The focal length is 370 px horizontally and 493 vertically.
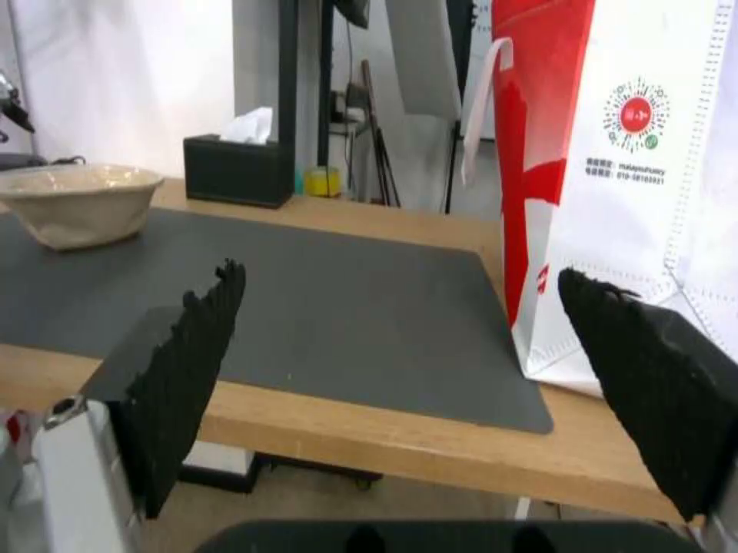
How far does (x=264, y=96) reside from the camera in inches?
40.27

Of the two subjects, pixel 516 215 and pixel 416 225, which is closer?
pixel 516 215

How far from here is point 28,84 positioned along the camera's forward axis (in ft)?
2.972

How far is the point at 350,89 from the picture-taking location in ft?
8.172

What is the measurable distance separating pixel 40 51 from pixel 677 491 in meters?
1.268

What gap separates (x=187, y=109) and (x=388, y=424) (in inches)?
33.25

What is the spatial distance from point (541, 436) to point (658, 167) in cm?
19.4

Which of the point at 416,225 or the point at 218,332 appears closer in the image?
the point at 218,332

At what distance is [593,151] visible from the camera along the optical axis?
1.045ft

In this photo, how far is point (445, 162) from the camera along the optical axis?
3.040 meters

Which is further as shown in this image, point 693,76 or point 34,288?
point 34,288

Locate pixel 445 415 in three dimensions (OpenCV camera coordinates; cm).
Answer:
(6.4, 9.0, 32.5)

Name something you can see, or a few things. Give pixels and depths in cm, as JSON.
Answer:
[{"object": "bowl", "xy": [77, 203], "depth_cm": 46.8}]

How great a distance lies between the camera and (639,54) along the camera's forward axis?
0.986ft

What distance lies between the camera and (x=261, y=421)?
300 mm

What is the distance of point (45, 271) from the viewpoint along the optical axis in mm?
453

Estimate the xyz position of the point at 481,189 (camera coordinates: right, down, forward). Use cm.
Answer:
(88.4, -54.1, 301.7)

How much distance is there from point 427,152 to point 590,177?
2824 mm
